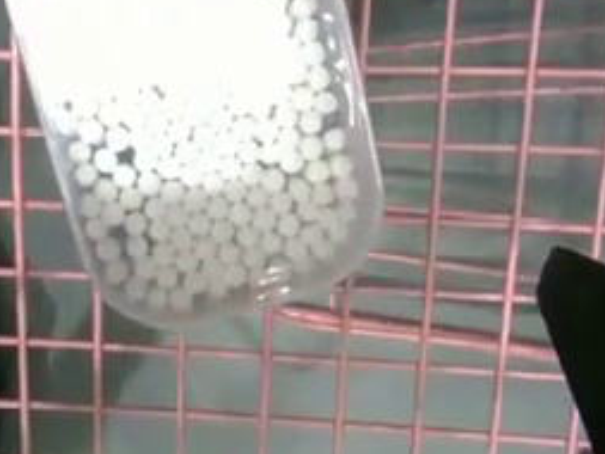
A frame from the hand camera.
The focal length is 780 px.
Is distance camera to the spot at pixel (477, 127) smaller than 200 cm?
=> yes
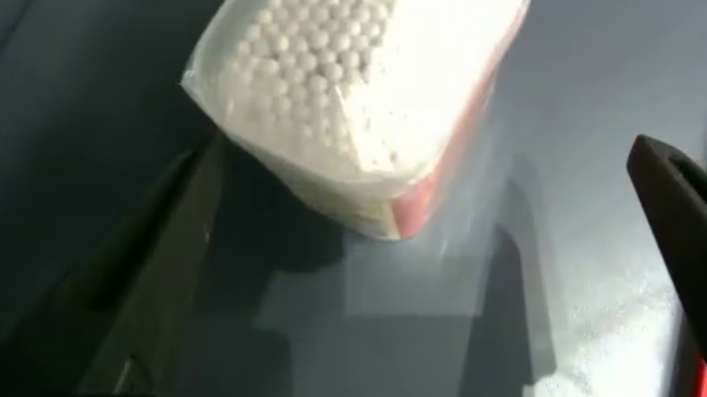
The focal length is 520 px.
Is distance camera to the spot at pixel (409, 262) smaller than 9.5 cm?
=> no
